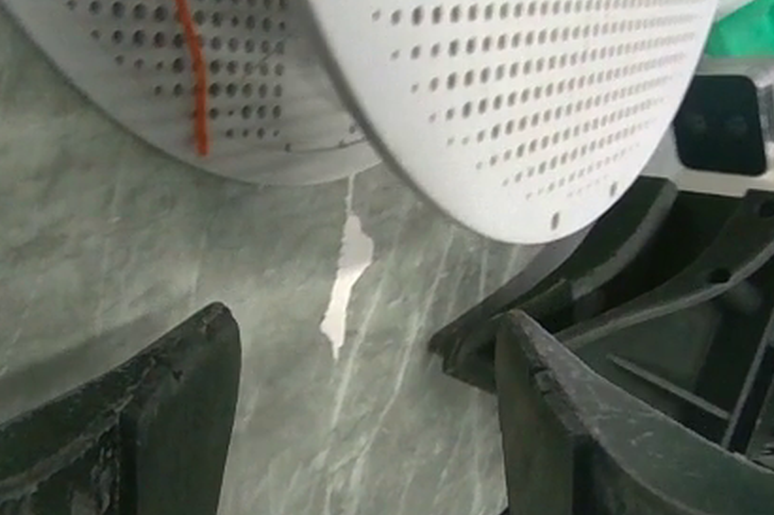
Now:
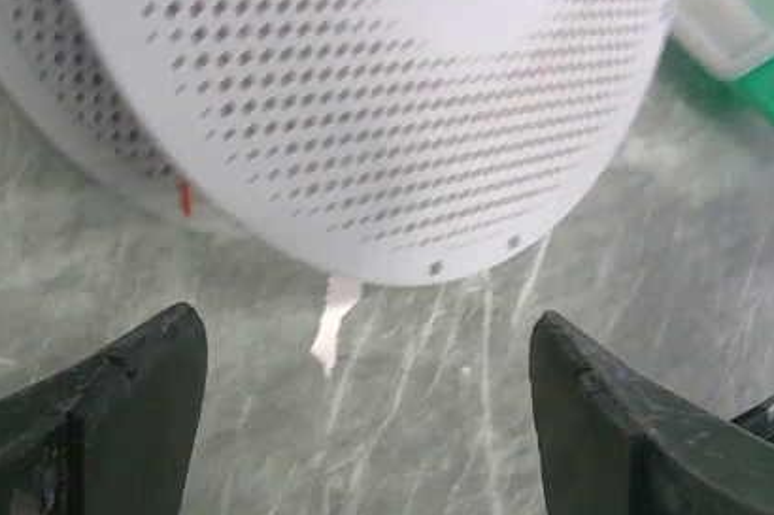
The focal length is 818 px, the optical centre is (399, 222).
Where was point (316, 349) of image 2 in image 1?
[325, 326]
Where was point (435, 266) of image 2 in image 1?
[555, 219]
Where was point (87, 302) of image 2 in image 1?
[70, 276]
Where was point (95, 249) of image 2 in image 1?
[82, 201]
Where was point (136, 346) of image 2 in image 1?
on the gripper
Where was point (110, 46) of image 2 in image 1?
out of view
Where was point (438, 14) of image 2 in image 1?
out of view
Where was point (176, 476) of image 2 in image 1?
on the gripper
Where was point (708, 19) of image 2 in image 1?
out of view
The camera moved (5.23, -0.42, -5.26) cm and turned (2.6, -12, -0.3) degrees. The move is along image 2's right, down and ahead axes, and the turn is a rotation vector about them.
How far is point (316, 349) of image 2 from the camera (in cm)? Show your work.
Match in image 1: (325, 326)
Lens distortion: small
Corrected for the turn = (325, 326) rotated by (-2.6, 12, 0.3) degrees = (496, 365)
Parallax in x = 496 - 316 = 180 px
Pixels from centre = 496 - 399 = 97 px
Depth = (focal length * move right - pixels from centre * move ahead) / parallax = (818 * 5.23 - 97 * (-5.26)) / 180 = (4278.14 - (-510.22)) / 180 = 4788.36 / 180 = 26.6 cm
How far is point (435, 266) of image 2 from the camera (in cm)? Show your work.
Match in image 1: (555, 219)
Lens distortion: small
Corrected for the turn = (555, 219) rotated by (-2.6, 12, 0.3) degrees = (743, 259)
Parallax in x = 743 - 435 = 308 px
Pixels from centre = 743 - 399 = 344 px
Depth = (focal length * move right - pixels from centre * move ahead) / parallax = (818 * 5.23 - 344 * (-5.26)) / 308 = (4278.14 - (-1809.44)) / 308 = 6087.58 / 308 = 19.8 cm
